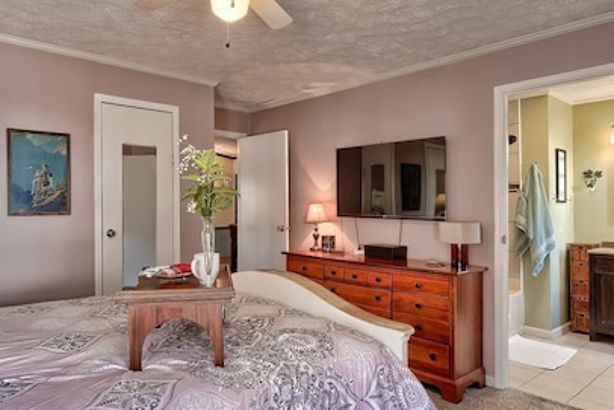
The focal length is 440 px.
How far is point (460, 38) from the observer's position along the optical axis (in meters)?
3.28

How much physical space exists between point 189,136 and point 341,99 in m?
1.55

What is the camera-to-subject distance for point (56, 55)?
3235mm

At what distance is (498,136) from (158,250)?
2.89 meters

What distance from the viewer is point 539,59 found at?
329cm

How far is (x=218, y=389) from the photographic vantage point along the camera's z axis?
133 cm

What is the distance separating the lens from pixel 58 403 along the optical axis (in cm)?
116

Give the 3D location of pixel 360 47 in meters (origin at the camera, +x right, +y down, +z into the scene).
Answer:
(0.39, -1.18, 3.41)

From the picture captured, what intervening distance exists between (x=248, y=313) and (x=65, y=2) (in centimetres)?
209

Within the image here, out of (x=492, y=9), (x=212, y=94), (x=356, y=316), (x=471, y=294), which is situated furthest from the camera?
(x=212, y=94)

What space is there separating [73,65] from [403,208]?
294cm

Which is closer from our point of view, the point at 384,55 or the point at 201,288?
the point at 201,288

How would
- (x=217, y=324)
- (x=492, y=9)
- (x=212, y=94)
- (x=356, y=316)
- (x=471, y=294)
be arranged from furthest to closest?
(x=212, y=94) > (x=471, y=294) > (x=492, y=9) > (x=356, y=316) > (x=217, y=324)

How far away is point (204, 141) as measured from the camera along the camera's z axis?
13.7ft

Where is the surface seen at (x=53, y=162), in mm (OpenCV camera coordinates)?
(-1952, -327, 3223)

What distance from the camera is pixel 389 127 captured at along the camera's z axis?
4119 millimetres

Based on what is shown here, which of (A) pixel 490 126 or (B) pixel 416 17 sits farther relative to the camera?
(A) pixel 490 126

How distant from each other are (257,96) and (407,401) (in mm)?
3689

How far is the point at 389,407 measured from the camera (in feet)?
5.54

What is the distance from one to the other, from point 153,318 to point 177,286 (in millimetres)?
144

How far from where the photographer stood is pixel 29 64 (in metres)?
3.11

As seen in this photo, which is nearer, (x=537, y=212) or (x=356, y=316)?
(x=356, y=316)

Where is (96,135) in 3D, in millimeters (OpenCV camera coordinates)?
(-1720, -566, 3444)
